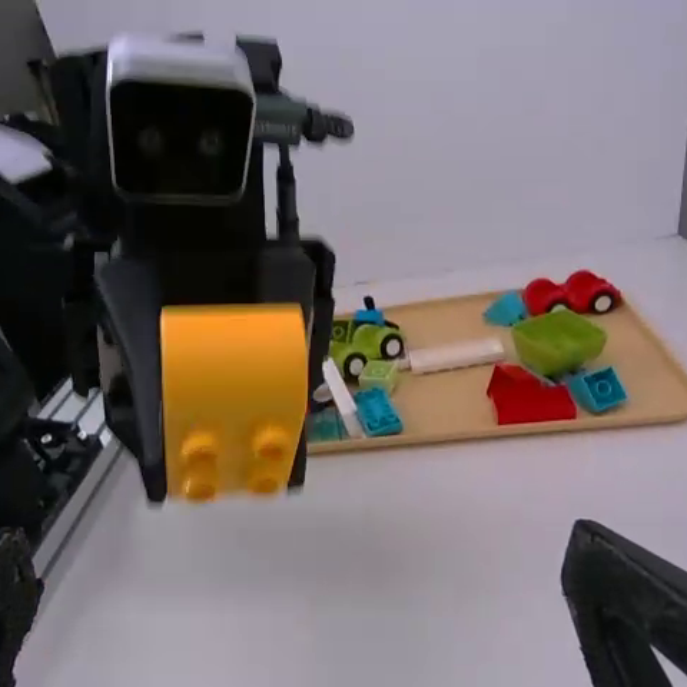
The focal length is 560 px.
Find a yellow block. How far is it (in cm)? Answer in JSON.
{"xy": [234, 361], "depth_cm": 11.9}
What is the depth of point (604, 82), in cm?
69.4
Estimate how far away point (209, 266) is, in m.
0.19
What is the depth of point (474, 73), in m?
0.70
